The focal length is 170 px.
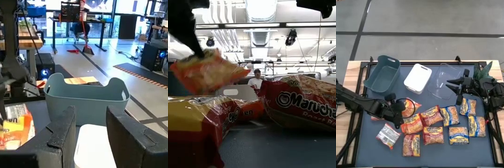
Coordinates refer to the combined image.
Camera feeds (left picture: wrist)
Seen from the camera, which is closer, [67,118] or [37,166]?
[37,166]

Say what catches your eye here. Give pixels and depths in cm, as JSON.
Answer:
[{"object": "white bin", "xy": [92, 145], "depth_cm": 40.5}]

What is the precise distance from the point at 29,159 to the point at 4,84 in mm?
354

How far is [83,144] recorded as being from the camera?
397mm

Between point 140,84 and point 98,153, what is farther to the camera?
point 140,84

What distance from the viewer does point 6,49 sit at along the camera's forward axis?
57.3 centimetres

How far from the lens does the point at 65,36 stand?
14.566 ft

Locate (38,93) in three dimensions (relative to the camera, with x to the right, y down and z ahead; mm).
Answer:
(-185, 38, 701)

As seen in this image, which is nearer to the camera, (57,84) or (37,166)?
(37,166)

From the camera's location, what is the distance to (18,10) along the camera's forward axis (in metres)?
0.55

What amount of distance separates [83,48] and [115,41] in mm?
1178

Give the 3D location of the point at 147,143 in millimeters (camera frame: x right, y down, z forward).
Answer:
(23, 21, 63)

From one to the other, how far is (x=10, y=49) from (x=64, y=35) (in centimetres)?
401.6

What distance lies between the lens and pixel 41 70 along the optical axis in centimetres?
212.3

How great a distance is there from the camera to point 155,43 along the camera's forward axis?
11.303 feet

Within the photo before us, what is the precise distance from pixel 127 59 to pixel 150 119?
2145 millimetres

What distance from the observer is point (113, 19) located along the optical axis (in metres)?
4.50

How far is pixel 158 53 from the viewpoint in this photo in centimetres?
321.7
